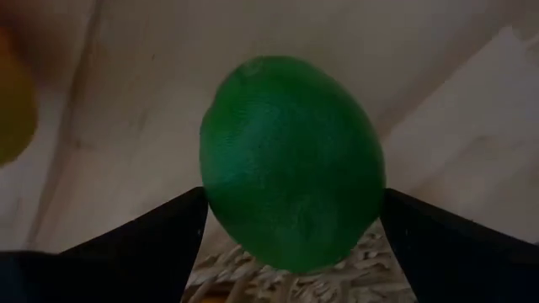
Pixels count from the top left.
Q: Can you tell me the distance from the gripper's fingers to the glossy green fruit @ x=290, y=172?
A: The gap is 25 mm.
